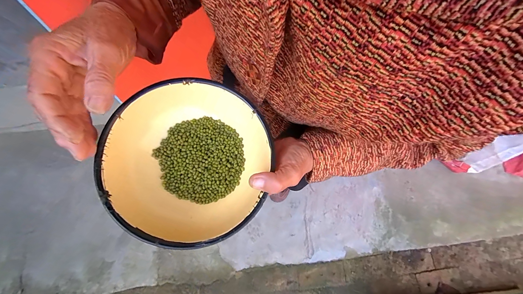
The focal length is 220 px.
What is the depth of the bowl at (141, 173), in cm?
25.8
